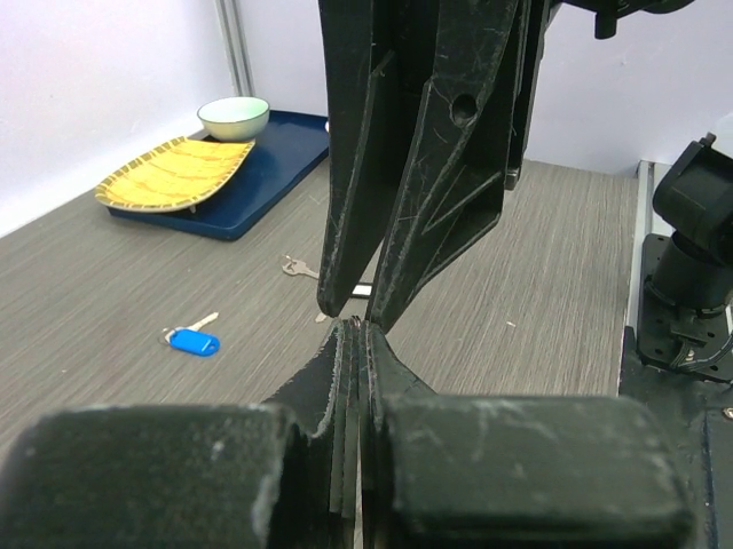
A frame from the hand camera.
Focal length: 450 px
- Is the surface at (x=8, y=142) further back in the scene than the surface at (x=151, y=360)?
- yes
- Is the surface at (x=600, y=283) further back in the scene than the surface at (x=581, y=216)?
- no
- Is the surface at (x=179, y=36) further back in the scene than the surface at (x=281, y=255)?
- yes
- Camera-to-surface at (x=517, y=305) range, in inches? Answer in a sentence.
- The camera sees the surface at (x=517, y=305) at a depth of 17.3 inches.
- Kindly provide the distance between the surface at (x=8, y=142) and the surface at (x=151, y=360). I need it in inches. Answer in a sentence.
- The surface at (x=151, y=360) lies at a distance from the surface at (x=8, y=142) of about 15.7 inches.
